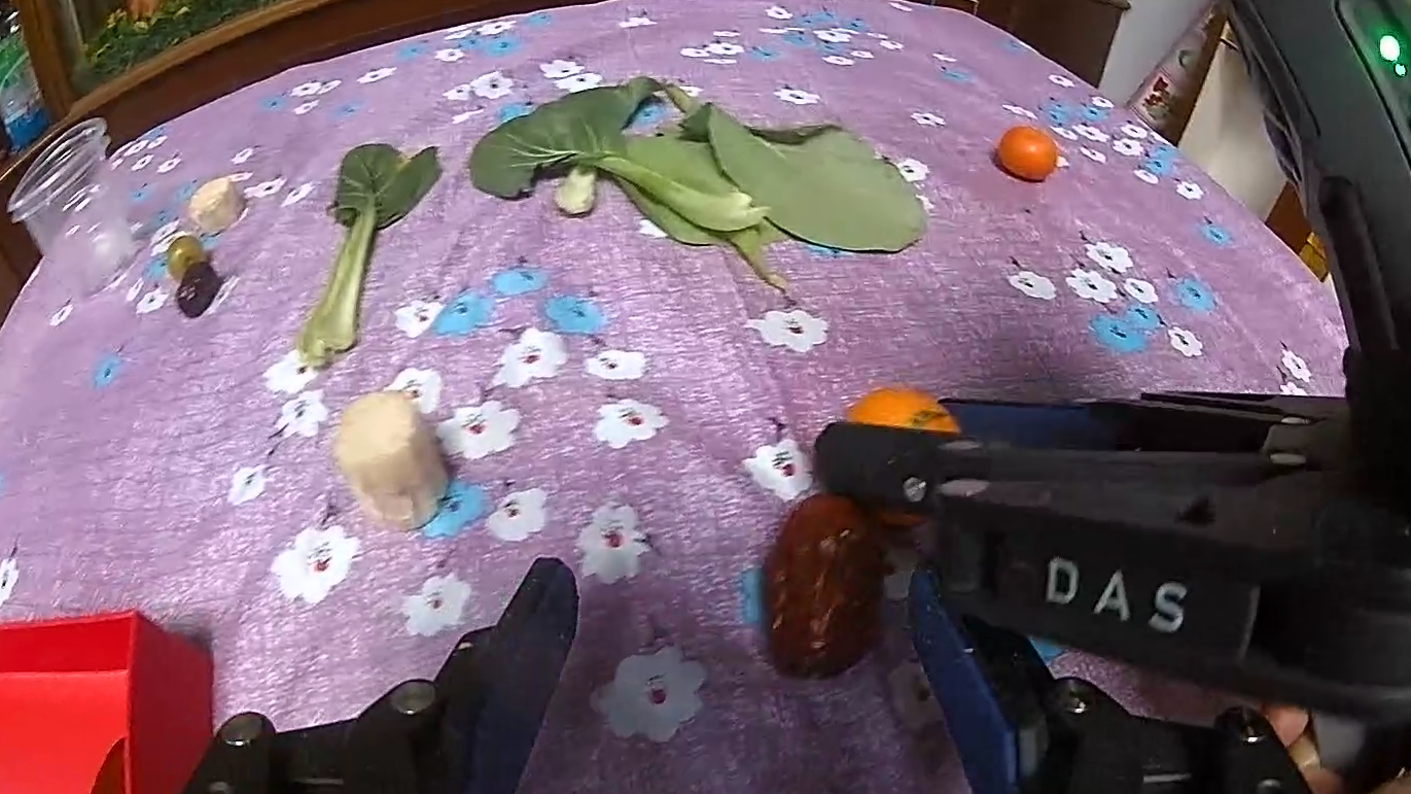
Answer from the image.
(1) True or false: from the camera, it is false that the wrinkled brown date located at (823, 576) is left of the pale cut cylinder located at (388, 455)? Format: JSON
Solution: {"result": "true"}
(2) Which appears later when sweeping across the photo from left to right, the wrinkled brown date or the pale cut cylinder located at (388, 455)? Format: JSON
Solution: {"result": "the wrinkled brown date"}
